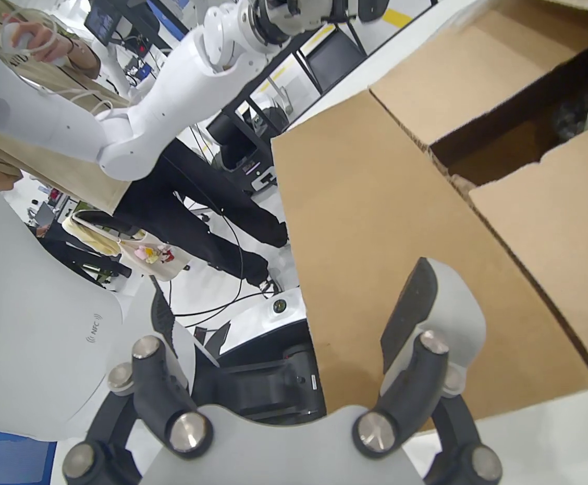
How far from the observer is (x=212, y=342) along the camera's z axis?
82.3 centimetres

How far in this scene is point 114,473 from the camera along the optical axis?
57 millimetres

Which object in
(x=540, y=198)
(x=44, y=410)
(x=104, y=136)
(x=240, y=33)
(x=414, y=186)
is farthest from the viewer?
(x=104, y=136)

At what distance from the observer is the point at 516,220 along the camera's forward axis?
0.456 ft

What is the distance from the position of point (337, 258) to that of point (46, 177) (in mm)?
843

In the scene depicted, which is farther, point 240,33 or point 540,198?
point 240,33

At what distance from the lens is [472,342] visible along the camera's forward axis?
74 millimetres

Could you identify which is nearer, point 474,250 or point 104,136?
point 474,250

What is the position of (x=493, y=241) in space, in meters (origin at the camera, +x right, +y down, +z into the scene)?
(0.114, 0.001, 0.141)

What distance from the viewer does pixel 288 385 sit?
67.4cm

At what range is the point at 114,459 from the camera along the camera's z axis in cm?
6.0

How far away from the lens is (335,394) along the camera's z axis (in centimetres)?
14.1

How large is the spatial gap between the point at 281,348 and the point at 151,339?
75.8 cm

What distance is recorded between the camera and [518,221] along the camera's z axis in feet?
0.45

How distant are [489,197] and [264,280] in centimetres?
106.2

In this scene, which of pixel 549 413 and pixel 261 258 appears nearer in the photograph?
pixel 549 413

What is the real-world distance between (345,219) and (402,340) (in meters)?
0.13

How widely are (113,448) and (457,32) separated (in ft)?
1.21

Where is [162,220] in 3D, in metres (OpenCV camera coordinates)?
(-0.466, -0.064, 0.873)

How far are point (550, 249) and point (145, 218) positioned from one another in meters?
0.96

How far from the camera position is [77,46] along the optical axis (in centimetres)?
62.6

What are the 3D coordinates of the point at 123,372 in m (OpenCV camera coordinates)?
(-0.052, 0.040, 0.073)

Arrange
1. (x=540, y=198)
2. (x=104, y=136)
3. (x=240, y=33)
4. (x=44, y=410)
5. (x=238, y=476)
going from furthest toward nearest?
(x=104, y=136) > (x=240, y=33) > (x=44, y=410) > (x=540, y=198) > (x=238, y=476)
